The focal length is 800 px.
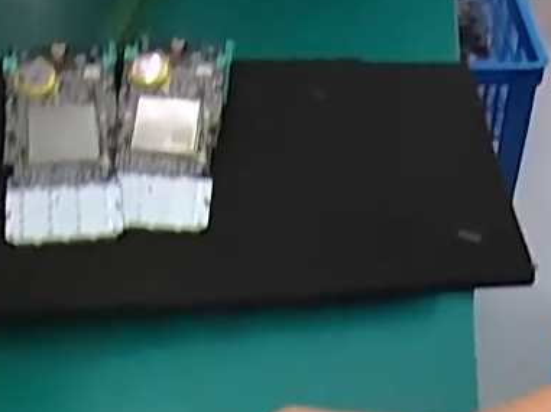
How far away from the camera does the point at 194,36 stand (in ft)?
3.71

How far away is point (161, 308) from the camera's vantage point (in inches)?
17.61

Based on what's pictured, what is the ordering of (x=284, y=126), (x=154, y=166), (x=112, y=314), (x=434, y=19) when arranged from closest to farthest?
(x=112, y=314) < (x=154, y=166) < (x=284, y=126) < (x=434, y=19)

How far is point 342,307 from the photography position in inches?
18.10

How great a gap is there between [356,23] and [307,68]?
1.492 ft

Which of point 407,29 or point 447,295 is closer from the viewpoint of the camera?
point 447,295

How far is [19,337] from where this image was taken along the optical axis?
1.438 ft

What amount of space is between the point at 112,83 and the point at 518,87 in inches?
38.12

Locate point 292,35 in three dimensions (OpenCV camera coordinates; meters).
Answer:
(0.024, -0.231, 1.087)

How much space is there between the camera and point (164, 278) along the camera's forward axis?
453 mm

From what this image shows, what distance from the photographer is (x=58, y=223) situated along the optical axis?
47.7 centimetres

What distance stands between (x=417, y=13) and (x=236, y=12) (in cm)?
23.3

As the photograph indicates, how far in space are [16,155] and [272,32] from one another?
64.5cm

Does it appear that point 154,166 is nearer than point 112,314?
No

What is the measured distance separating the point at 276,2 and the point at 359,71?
0.40 meters

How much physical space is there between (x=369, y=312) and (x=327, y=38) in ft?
2.26

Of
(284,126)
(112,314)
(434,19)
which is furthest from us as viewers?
(434,19)

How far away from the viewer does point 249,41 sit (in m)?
1.11

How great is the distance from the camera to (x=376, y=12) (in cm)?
100.8

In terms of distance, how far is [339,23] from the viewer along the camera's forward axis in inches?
40.88

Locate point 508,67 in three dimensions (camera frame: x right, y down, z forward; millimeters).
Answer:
(388, -231, 1322)

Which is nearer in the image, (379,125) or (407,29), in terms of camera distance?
(379,125)

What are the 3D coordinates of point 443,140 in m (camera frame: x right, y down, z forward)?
(0.138, -0.053, 0.653)
